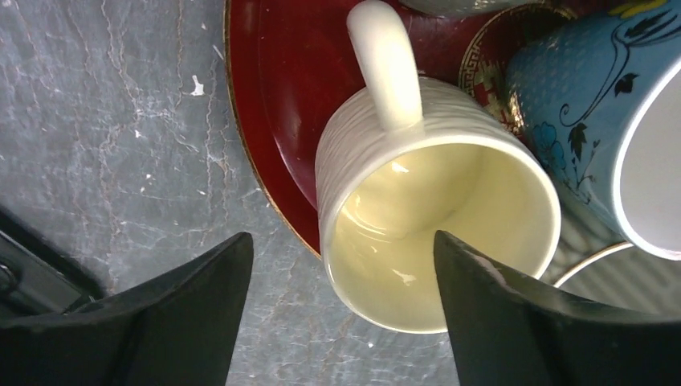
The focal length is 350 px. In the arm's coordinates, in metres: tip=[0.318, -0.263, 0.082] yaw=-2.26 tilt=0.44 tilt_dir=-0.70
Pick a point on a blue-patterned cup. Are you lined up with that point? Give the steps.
Blue-patterned cup: at (594, 78)
Going straight down, the gripper lands at: (341, 237)
Error right in the image ~ 0.079 m
Error up in the image ~ 0.066 m
Image right, in the arm's axes = (cos(yaw), sin(yaw)) = (cos(-2.26), sin(-2.26)) = (-0.636, -0.772)
Image up, in the arm's axes = (-sin(yaw), cos(yaw)) = (0.772, -0.636)
Move = error right * image right + error up * image up = 0.079 * (-0.636, -0.772) + 0.066 * (0.772, -0.636) = (0.001, -0.103) m
Goal = tip + move = (0.318, -0.263) + (0.001, -0.103) = (0.319, -0.366) m
Length of the move = sqrt(0.001**2 + (-0.103)**2) = 0.103 m
Lined up (within 0.02 m)? 0.103 >= 0.02, so no
